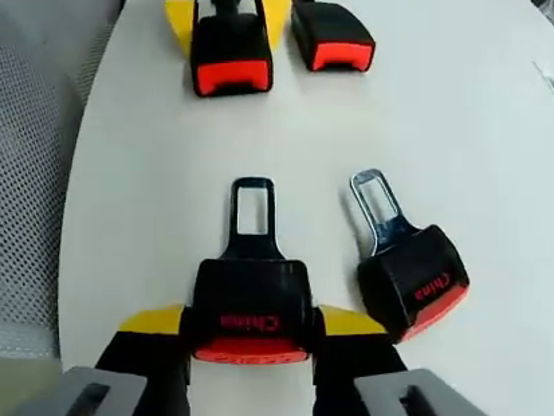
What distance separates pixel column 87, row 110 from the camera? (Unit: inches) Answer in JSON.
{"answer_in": 6.1}

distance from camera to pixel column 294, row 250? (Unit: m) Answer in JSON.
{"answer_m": 0.139}

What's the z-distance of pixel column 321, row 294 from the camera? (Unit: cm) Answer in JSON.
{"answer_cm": 13.2}

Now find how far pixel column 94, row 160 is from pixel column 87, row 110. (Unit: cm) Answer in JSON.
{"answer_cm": 4.5}

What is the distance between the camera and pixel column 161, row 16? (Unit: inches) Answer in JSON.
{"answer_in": 7.9}

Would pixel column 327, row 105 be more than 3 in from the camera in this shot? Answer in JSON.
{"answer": true}

